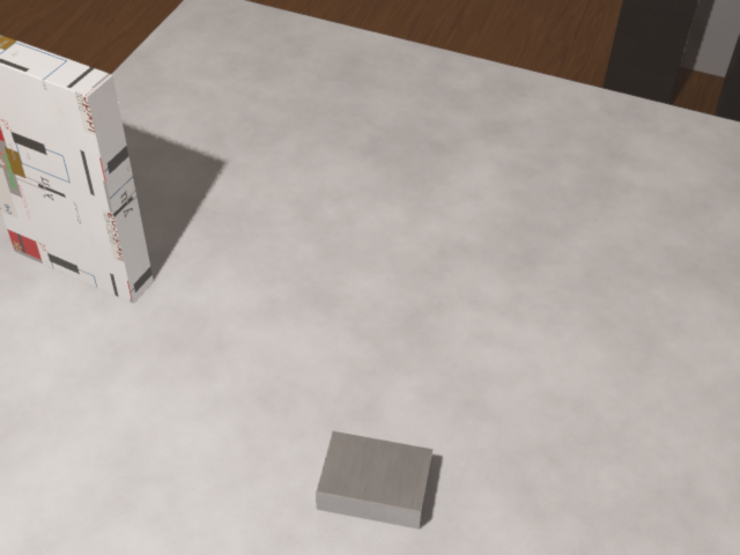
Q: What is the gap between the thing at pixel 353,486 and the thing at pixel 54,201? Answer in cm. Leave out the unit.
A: 18.2
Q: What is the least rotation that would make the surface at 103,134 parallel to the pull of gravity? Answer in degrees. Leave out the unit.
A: 0
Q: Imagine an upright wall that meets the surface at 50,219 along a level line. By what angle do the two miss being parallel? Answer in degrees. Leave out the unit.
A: 0
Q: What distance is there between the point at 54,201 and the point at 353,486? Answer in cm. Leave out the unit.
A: 27.1
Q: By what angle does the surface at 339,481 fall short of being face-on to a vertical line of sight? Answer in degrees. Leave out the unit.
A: 0
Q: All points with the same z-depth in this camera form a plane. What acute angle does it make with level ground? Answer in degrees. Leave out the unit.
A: 43
